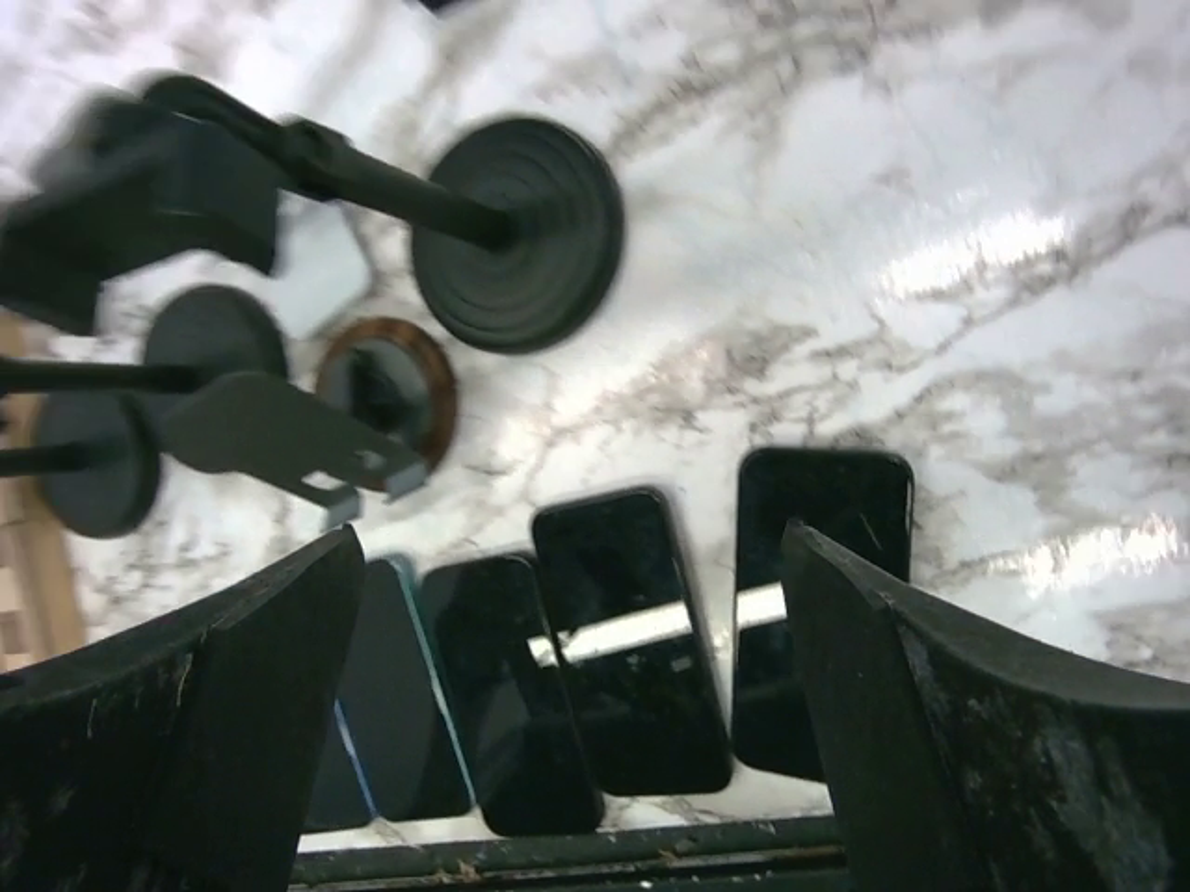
Input: Splitting the photo down the middle, which half would be wrong to throw away if the brown-rimmed disc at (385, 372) is needed, right or left?
Output: left
Input: Trimming the picture strip by strip from its bottom, does the brown-rimmed disc survive longer than the phone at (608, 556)?
Output: yes
Input: A person stands opposite the camera, facing it. Is 'reach right from the phone' the right advice for getting the brown-rimmed disc?
Output: yes
